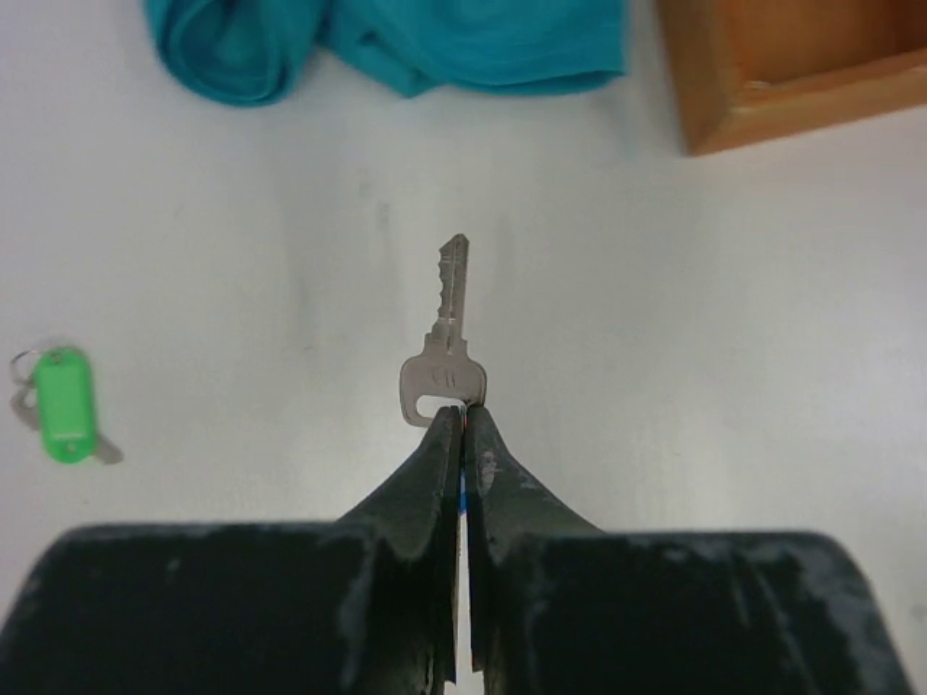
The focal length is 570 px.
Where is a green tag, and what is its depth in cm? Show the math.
Position in the image: (63, 377)
Edge pixels: (57, 349), (75, 462)
Apparent size = √((75 − 57)² + (462 − 349)²) = 114 px
Physical size ≈ 4.9 cm
Depth = focal length × physical size ÷ apparent size = 570 × 4.9 ÷ 114 = 24.5 cm
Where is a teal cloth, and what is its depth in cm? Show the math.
Position in the image: (239, 51)
Edge pixels: (158, 52), (623, 52)
Apparent size = 623 − 158 = 465 px
Physical size ≈ 17.2 cm
Depth = focal length × physical size ÷ apparent size = 570 × 17.2 ÷ 465 = 21.1 cm
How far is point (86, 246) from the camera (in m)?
0.239
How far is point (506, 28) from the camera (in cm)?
21.2
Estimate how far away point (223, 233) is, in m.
0.237
